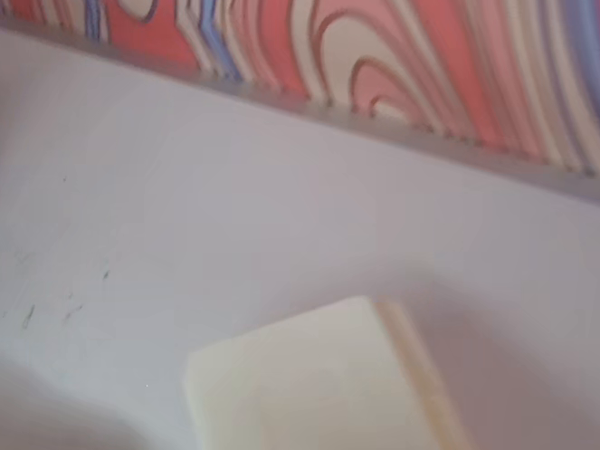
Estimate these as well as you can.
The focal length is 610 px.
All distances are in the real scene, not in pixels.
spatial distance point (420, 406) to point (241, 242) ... 0.181 meters
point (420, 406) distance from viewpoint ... 0.237 meters
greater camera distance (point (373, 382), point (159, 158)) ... point (159, 158)
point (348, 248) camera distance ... 0.383 meters
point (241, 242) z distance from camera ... 0.388 meters
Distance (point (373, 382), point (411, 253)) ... 0.148 meters
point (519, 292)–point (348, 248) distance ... 0.098 meters
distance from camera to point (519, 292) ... 0.360 meters
